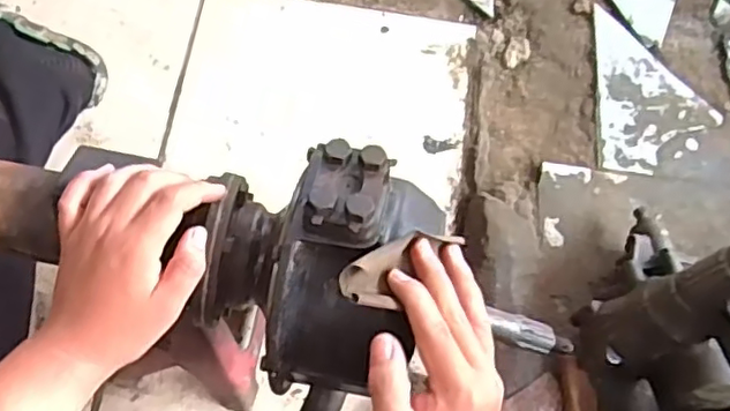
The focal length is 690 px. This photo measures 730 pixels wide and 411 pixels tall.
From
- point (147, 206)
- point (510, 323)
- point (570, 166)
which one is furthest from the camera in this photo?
point (570, 166)

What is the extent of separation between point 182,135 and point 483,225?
1.332ft

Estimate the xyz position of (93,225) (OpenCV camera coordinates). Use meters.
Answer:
(-0.189, 0.014, 0.466)

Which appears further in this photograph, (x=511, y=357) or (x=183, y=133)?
(x=183, y=133)

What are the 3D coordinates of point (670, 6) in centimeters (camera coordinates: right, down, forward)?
(42.6, -28.1, 104.2)

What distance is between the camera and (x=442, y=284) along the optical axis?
473 mm

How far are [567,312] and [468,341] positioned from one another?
0.43 metres

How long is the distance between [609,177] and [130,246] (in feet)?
2.21

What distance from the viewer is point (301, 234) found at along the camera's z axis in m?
0.48

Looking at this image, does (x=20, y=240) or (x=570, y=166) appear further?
(x=570, y=166)

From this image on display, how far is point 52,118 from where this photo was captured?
0.78 meters

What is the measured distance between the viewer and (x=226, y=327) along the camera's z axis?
73.0 cm

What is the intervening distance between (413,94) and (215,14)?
0.997ft

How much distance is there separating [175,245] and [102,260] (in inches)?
2.04

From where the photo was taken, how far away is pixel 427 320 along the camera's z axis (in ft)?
1.49

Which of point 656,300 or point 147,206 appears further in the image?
point 656,300

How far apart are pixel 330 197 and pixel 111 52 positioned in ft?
2.02

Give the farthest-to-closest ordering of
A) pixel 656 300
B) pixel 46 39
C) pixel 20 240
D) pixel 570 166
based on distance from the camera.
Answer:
pixel 570 166 > pixel 46 39 > pixel 656 300 > pixel 20 240

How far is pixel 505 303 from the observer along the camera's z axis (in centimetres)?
85.4

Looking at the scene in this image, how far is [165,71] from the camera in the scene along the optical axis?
0.94 meters

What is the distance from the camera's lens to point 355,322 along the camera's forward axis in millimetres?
483

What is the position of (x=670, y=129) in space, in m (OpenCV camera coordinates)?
(0.399, -0.100, 0.978)

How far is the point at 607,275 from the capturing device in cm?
87.8
